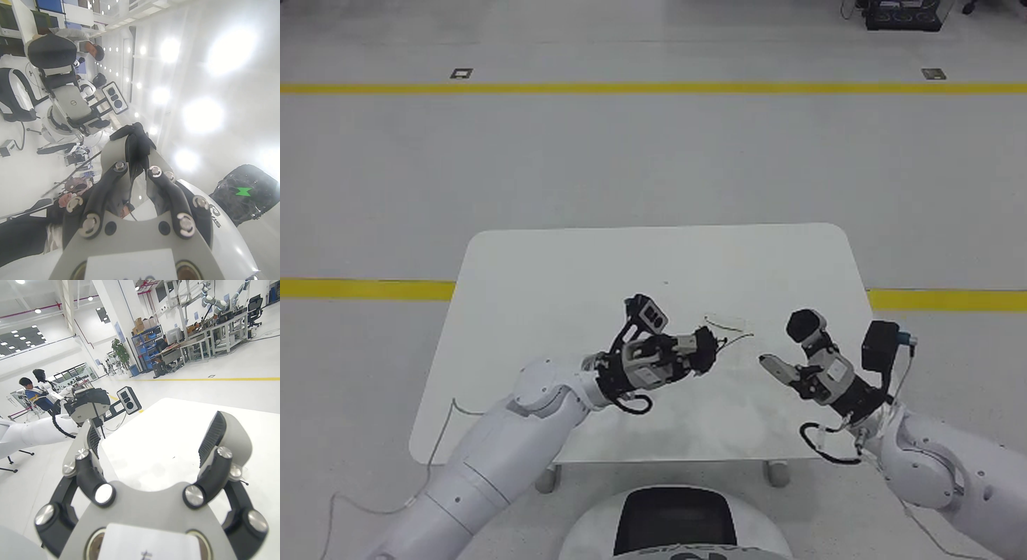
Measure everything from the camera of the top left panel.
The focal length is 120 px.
pixel x=135, y=235 z-depth (m): 0.06
pixel x=273, y=116–pixel x=116, y=38 distance (m): 6.95
Euclidean pixel x=261, y=43–pixel x=259, y=122 (m): 1.36
